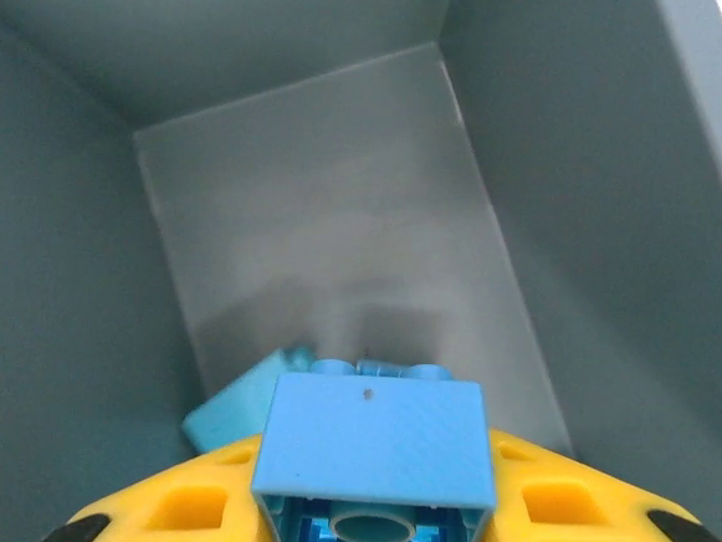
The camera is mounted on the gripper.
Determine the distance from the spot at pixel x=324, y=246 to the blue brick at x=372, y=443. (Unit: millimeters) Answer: 137 millimeters or so.
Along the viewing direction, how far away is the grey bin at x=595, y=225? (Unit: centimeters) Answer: It's roughly 12.5 centimeters from the lens.
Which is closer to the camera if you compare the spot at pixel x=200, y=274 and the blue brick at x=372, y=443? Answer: I'd say the blue brick at x=372, y=443.
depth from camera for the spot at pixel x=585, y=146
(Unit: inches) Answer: Approximately 4.7 inches.
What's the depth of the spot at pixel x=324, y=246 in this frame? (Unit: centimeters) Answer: Maybe 19.4 centimeters.
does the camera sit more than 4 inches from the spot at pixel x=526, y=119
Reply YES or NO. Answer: YES.
